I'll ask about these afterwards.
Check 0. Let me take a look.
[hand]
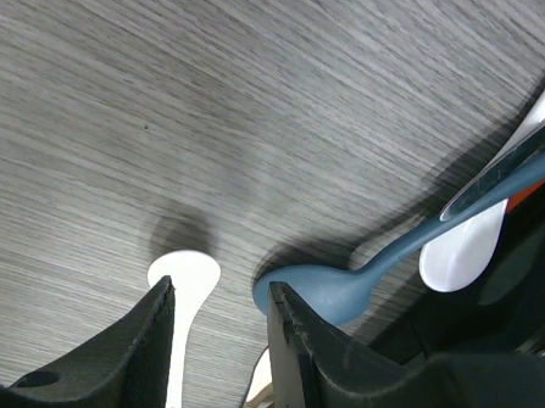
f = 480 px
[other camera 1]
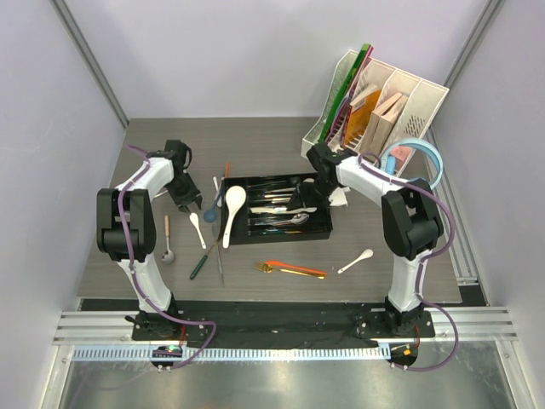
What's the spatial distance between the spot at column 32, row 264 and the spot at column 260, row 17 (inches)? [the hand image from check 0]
Roughly 4.5 in.
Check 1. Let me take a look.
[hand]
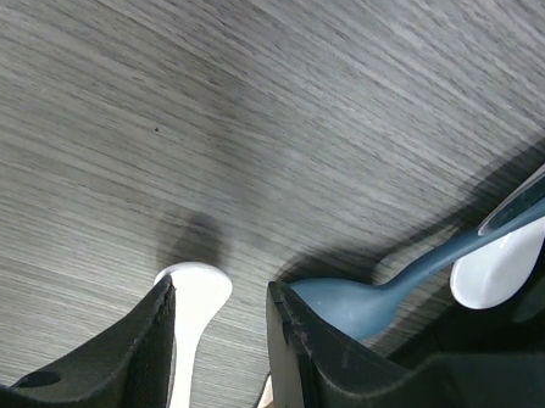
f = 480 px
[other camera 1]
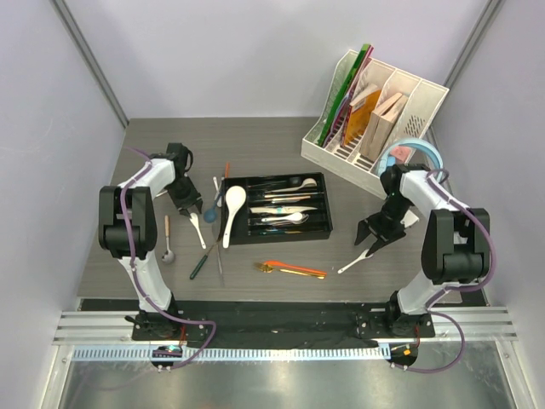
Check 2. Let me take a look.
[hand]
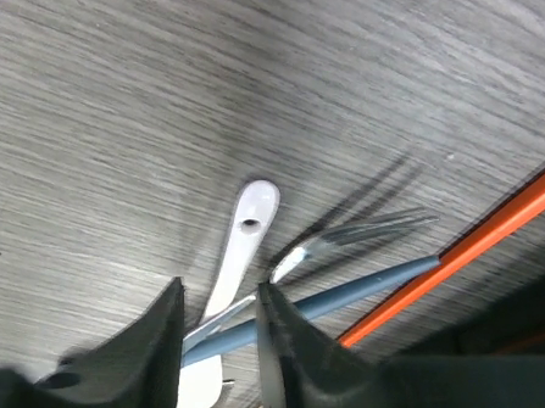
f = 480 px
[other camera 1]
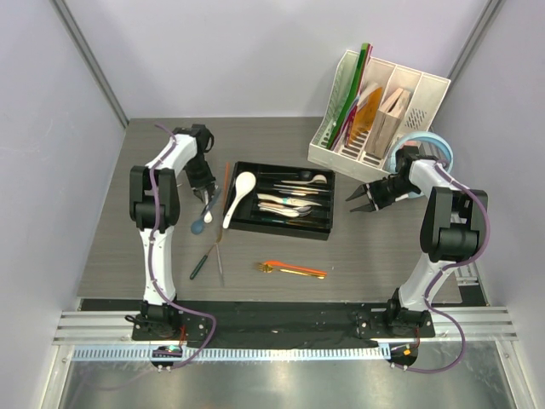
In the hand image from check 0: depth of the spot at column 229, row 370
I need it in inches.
I'd estimate 8.7 in.
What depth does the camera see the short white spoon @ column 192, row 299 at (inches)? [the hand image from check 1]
Roughly 6.3 in.
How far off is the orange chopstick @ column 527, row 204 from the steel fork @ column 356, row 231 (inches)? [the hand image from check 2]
Straight line: 1.7 in.
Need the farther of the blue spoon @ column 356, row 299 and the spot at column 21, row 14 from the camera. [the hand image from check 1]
It's the blue spoon @ column 356, row 299.
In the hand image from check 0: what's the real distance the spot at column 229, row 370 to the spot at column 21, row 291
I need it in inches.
About 4.0 in, straight-line.
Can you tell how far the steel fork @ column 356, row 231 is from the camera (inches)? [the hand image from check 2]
Around 5.4 in.
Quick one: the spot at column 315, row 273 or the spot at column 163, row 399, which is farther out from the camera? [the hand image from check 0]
Looks like the spot at column 315, row 273.
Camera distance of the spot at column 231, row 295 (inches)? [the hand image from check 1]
It's 6.7 in away.
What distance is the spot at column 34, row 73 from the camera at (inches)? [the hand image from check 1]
The depth is 4.4 in.
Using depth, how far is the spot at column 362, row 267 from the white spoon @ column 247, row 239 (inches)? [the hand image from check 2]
Somewhere around 1.5 in.
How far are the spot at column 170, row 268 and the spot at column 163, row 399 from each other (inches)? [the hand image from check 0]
That's roughly 2.2 in.
